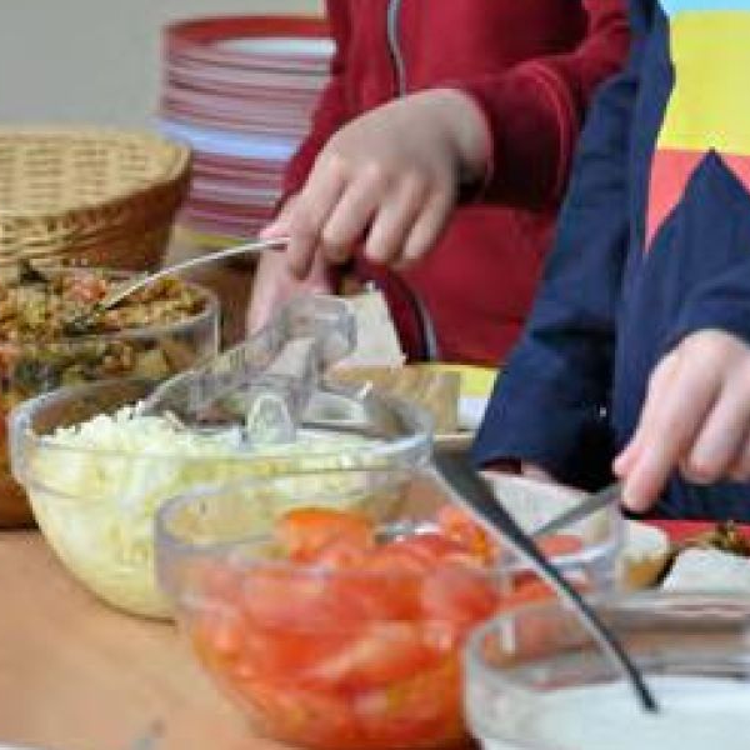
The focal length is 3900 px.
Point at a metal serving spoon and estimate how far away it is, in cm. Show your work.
Pixel: (531, 555)
Edge pixels: (436, 450), (656, 710)
Size in pixels = √((656 - 436)² + (710 - 450)²) = 341 px
True size ≈ 14.2 cm
Depth = focal length · true size / size in pixels = 3900 · 14.2 / 341 = 162.4 cm
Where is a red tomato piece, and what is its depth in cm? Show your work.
Pixel: (375, 658)
Edge pixels: (306, 679), (424, 643)
Size in pixels = √((424 - 306)² + (679 - 643)²) = 123 px
True size ≈ 5.1 cm
Depth = focal length · true size / size in pixels = 3900 · 5.1 / 123 = 161.7 cm
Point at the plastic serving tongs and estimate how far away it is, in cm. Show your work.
Pixel: (261, 374)
Edge pixels: (141, 414), (354, 321)
Size in pixels = √((354 - 141)² + (414 - 321)²) = 232 px
True size ≈ 12.1 cm
Depth = focal length · true size / size in pixels = 3900 · 12.1 / 232 = 203.4 cm
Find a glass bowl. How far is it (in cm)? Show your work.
Pixel: (145, 479)
Edge pixels: (33, 501), (430, 430)
Size in pixels = √((430 - 33)² + (501 - 430)²) = 403 px
True size ≈ 19.7 cm
Depth = focal length · true size / size in pixels = 3900 · 19.7 / 403 = 190.6 cm
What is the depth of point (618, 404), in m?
2.185
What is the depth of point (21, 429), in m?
1.950
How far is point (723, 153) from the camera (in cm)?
207.0
